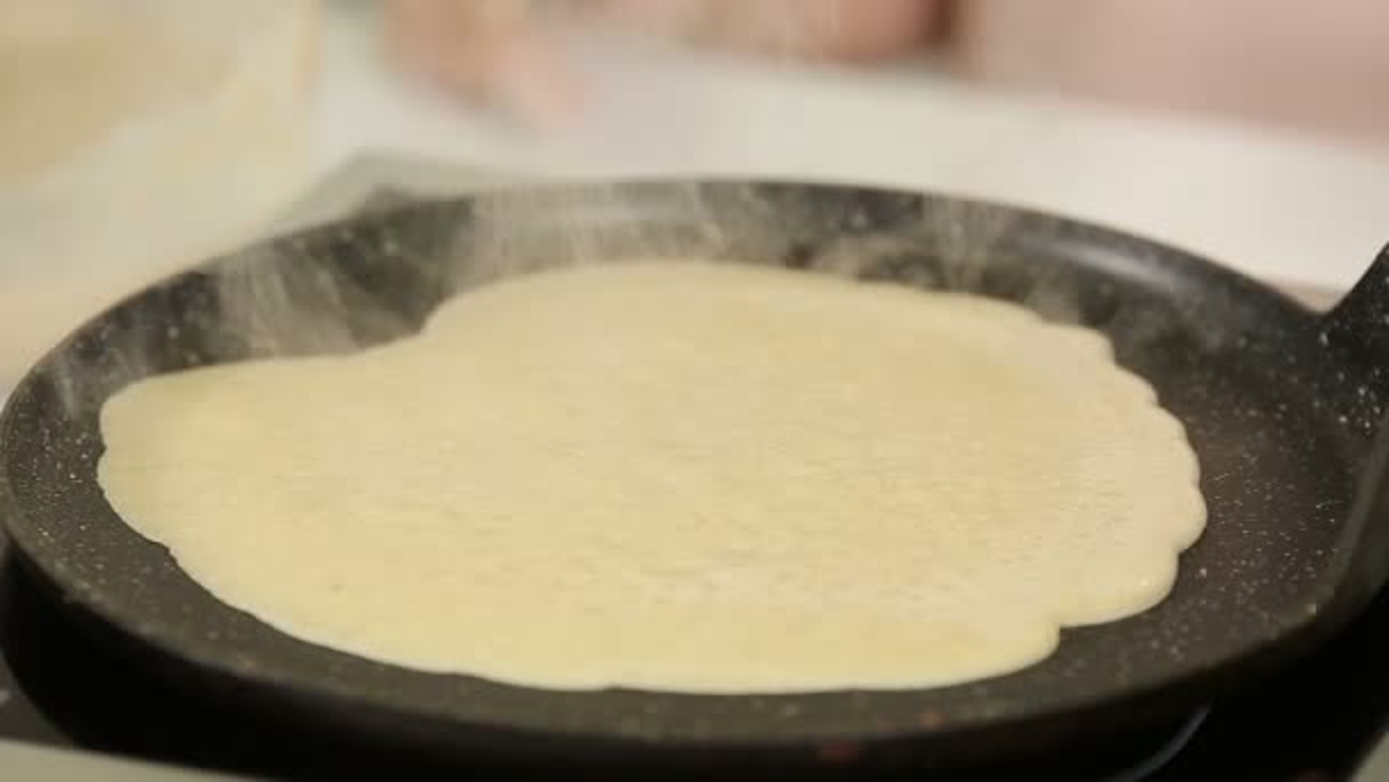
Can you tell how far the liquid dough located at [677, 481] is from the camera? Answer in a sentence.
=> The distance from the camera to the liquid dough located at [677, 481] is 46.6 centimeters.
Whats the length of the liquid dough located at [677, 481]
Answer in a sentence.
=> A ruler laid along the liquid dough located at [677, 481] would read about 19.5 centimeters.
